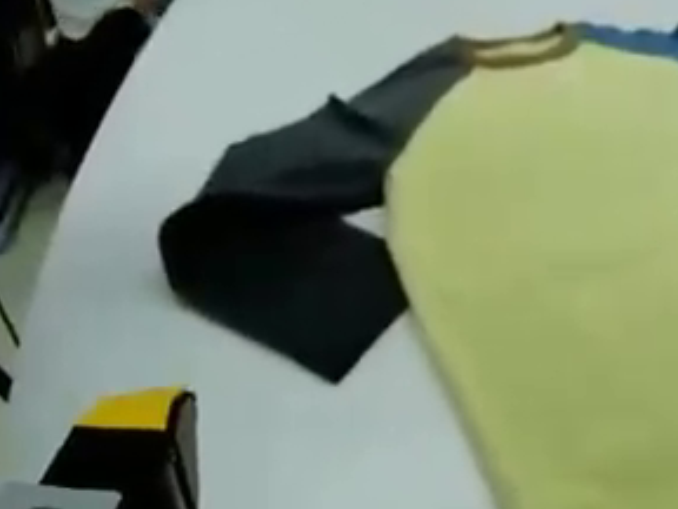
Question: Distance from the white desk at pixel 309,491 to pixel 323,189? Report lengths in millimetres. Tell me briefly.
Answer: Taking depth into account, pixel 323,189 and the white desk at pixel 309,491 are 185 mm apart.

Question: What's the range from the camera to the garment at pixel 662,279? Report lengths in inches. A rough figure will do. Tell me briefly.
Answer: The z-distance from the camera to the garment at pixel 662,279 is 8 in.

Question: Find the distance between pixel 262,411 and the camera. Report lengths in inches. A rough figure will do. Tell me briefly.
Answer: Looking through the camera, pixel 262,411 is about 9 in away.

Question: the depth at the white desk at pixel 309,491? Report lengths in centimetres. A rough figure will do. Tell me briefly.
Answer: The range from the camera to the white desk at pixel 309,491 is 20 cm.

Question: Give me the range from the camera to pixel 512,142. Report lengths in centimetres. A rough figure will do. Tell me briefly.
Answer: Relative to the camera, pixel 512,142 sits at a depth of 32 cm.

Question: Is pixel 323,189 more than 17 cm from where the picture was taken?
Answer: Yes.

